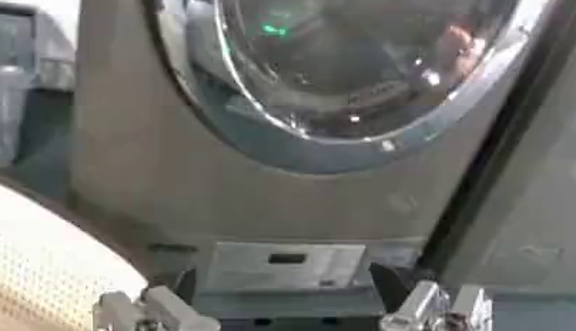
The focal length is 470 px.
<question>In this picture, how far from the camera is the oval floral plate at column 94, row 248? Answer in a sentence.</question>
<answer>I don't see the oval floral plate anywhere in the frame.</answer>
